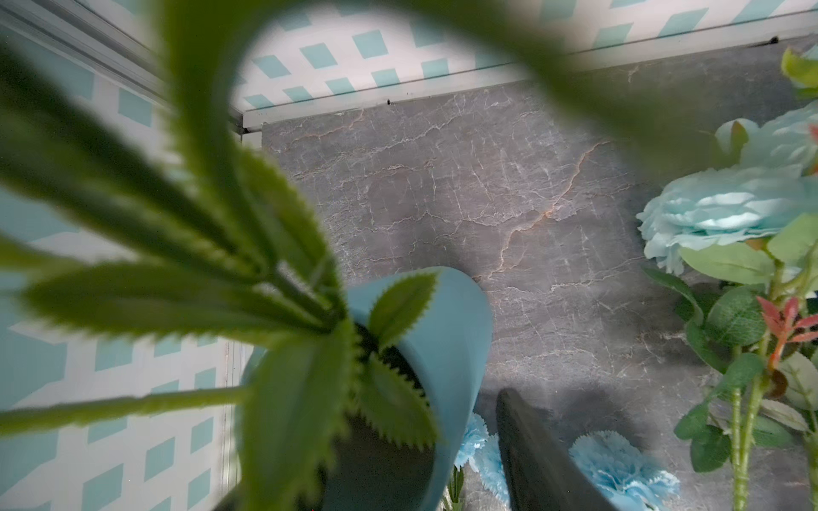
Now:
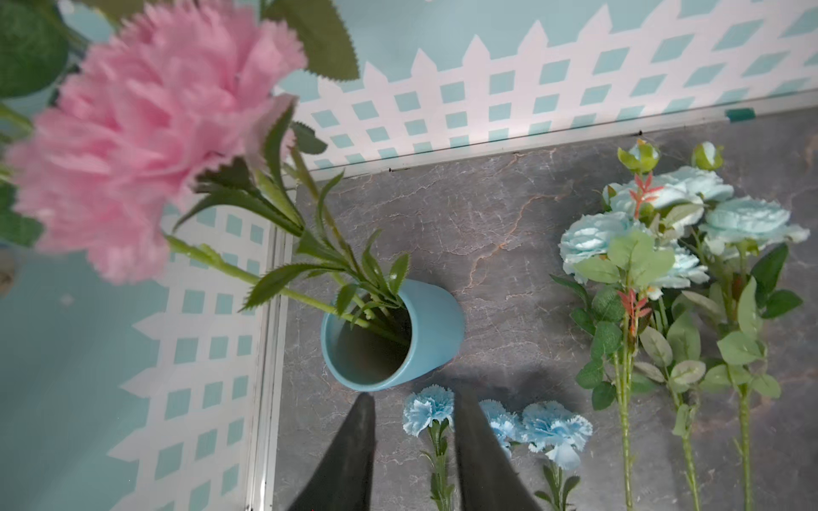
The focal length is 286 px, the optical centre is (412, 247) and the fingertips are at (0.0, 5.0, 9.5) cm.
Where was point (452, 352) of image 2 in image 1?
[477, 367]
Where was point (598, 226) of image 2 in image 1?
[752, 189]
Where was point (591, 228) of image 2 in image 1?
[737, 192]
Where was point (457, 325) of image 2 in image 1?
[484, 326]
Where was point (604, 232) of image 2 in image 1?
[767, 200]
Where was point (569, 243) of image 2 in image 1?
[682, 217]
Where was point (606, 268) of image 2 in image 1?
[748, 260]
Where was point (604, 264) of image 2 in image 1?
[748, 254]
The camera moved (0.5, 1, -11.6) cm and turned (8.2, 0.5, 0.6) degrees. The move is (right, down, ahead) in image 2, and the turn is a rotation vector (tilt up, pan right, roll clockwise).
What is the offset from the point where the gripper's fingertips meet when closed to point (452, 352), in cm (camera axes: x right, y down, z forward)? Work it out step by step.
In image 1: (477, 367)
Lens distortion: small
Without the rotation = (477, 367) rotated by (-8.2, -0.5, -0.6) degrees = (481, 418)
Shift in y = 418 - 352 = 66 px
Pixels from centre = 418 - 247 = 171 px
Depth = (focal length * move down - pixels from centre * move ahead) / shift = (286 * 1 - 171 * (-11.6)) / 66 = (286 - (-1983.6)) / 66 = 2269.6 / 66 = 34.4 cm
Right of the camera ≈ 4.8 cm
Down from the camera ≈ 11.8 cm
From the fingertips = (right, down, depth) - fingertips = (4.8, 11.8, 34.4) - (0.0, 5.0, 9.5) = (4.8, 6.8, 24.9) cm
Would the fingertips close on that exact spot? no
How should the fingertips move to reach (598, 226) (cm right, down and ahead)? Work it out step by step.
In image 1: (752, 189)
Lens distortion: small
Without the rotation = (752, 189) rotated by (-8.2, -0.5, -0.6) degrees = (739, 228)
Shift in x = 739 - 598 = 141 px
Pixels from centre = 739 - 412 = 327 px
Depth = (focal length * move right - pixels from centre * move ahead) / shift = (286 * 0.5 - 327 * (-11.6)) / 141 = (143 - (-3793.2)) / 141 = 3936.2 / 141 = 27.9 cm
Right of the camera = (x - centre x) * depth / focal length = (598 - 412) * 27.9 / 286 = 18.1 cm
Down from the camera = (y - centre y) * depth / focal length = (226 - 247) * 27.9 / 286 = -2.0 cm
From the fingertips = (right, down, depth) - fingertips = (18.1, -2.0, 27.9) - (0.0, 5.0, 9.5) = (18.1, -7.0, 18.4) cm
Would the fingertips close on that exact spot? no
